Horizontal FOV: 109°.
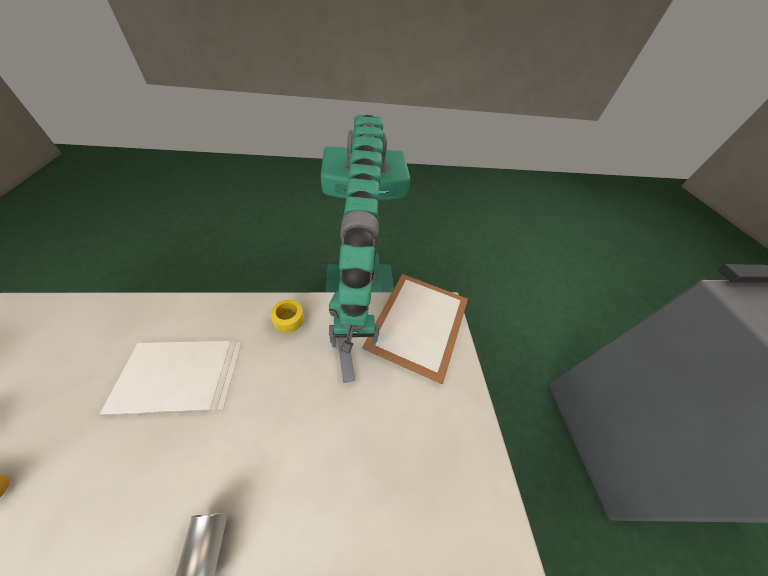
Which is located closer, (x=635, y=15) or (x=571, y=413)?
(x=571, y=413)

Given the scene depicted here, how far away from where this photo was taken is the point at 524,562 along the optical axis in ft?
1.970

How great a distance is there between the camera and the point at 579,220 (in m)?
2.902

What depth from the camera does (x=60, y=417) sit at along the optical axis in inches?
27.16

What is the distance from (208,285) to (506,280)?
2234mm

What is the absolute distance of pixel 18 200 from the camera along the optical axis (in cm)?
229.9

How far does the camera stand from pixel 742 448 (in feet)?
2.797

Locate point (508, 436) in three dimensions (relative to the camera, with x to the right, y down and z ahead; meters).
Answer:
(0.669, 0.798, 1.492)

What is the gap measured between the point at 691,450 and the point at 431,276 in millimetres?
1553

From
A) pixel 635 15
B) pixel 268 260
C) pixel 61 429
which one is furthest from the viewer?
pixel 635 15

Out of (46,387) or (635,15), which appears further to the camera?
(635,15)

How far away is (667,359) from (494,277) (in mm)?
1260

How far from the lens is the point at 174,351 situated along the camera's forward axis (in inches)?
32.03

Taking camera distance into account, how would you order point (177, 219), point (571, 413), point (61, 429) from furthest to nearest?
point (177, 219) → point (571, 413) → point (61, 429)

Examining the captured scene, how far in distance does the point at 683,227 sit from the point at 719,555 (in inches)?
121.53

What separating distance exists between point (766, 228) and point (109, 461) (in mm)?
5256

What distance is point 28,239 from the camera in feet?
6.712

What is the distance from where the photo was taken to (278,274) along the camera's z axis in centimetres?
205.7

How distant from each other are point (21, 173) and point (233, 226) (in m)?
1.992

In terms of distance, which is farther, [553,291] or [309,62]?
[309,62]

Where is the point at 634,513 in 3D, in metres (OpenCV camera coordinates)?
(1.061, 0.956, 1.176)

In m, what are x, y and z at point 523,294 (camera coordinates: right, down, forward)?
(1.086, 0.051, 2.160)

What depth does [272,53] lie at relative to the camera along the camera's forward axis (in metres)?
3.995
